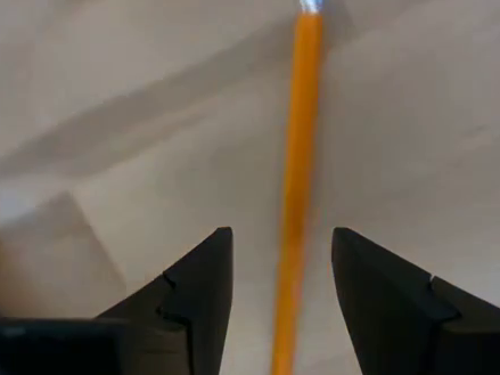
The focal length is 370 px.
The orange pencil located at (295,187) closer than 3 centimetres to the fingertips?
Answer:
Yes
